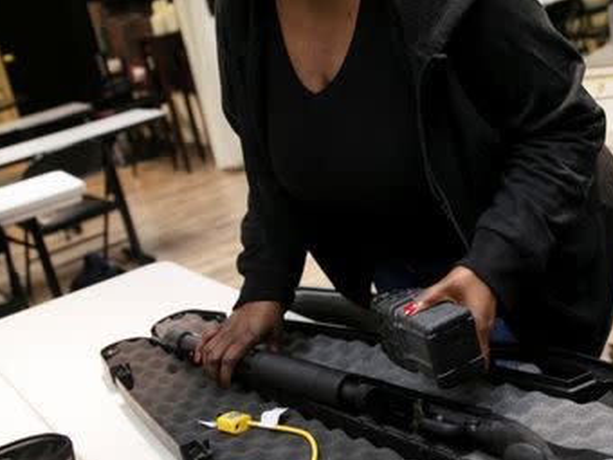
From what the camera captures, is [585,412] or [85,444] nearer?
[585,412]

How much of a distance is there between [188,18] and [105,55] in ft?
15.0

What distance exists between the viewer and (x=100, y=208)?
504cm

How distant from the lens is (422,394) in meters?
1.15

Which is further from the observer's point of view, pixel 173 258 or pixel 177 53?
pixel 177 53

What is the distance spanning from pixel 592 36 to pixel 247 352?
4116mm

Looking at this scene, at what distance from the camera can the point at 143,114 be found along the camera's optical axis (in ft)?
18.3

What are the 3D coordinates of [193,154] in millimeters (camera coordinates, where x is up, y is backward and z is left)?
(740, -8903, 1072)

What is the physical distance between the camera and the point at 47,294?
5579 millimetres

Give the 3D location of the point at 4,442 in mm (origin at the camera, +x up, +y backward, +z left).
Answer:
(-343, -1547, 484)

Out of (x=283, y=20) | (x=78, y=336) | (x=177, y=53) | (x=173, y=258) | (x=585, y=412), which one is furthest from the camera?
(x=177, y=53)

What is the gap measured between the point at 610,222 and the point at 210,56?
6190 millimetres

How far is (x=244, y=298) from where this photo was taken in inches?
58.4

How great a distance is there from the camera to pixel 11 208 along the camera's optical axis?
3.86 m

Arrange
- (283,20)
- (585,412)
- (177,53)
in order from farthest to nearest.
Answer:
(177,53) > (283,20) > (585,412)

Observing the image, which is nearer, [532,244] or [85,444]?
[532,244]

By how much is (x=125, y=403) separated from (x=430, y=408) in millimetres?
621

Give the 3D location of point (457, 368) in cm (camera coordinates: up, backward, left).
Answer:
(-16, -104, -17)

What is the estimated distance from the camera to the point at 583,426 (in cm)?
100

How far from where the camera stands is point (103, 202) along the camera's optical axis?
5088 mm

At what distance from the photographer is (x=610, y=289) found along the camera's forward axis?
4.39ft

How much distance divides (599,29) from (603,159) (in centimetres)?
378

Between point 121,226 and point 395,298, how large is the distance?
228 inches
